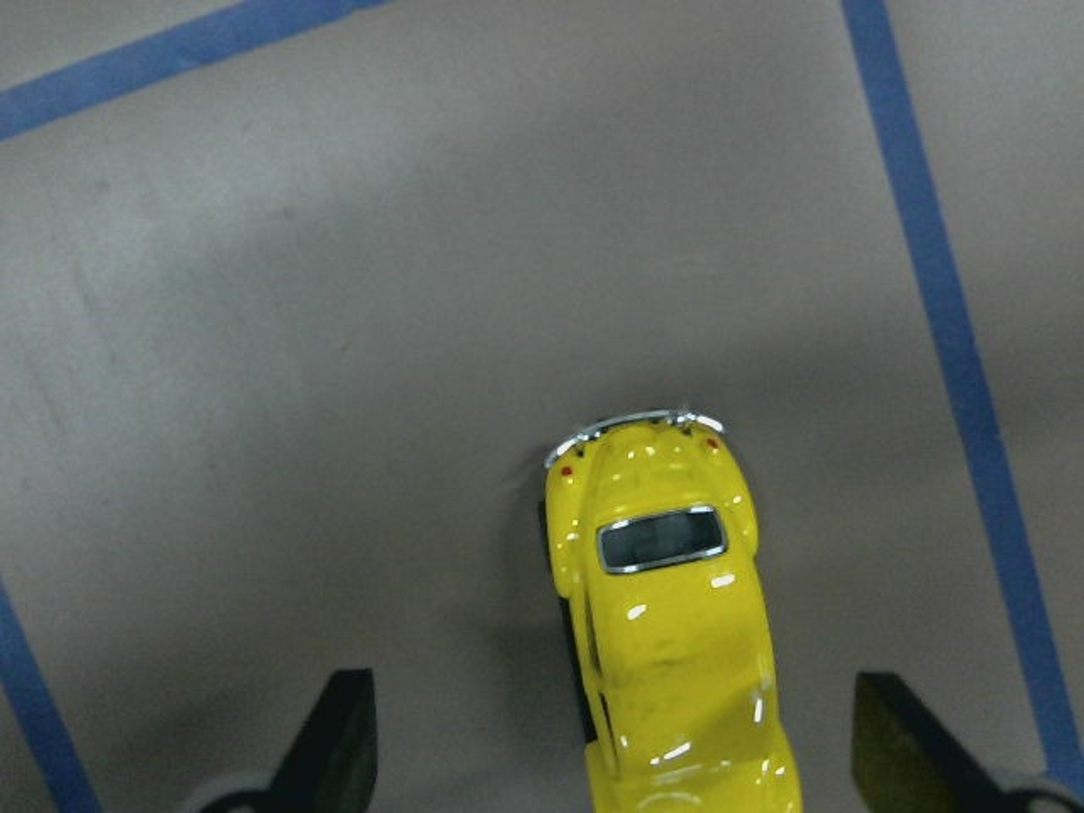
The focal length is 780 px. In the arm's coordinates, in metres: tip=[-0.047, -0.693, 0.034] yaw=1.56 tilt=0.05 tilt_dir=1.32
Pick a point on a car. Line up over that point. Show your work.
Car: at (649, 515)
Going straight down, the gripper lands at: (604, 679)
Gap right in the picture ≈ 0.010 m
Gap up in the picture ≈ 0.034 m
Picture right, in the arm's axes = (cos(yaw), sin(yaw)) = (cos(1.56), sin(1.56)) = (0.011, 1.000)
Picture up, in the arm's axes = (-sin(yaw), cos(yaw)) = (-1.000, 0.011)
Move = gap right · picture right + gap up · picture up = 0.010 · (0.011, 1.000) + 0.034 · (-1.000, 0.011) = (-0.034, 0.010) m
Goal = tip + move = (-0.047, -0.693) + (-0.034, 0.010) = (-0.081, -0.683) m
Distance to move = √((-0.034)² + 0.010²) = 0.035 m
Lined up before moving (within 0.02 m)? 0.035 ≥ 0.02, so no
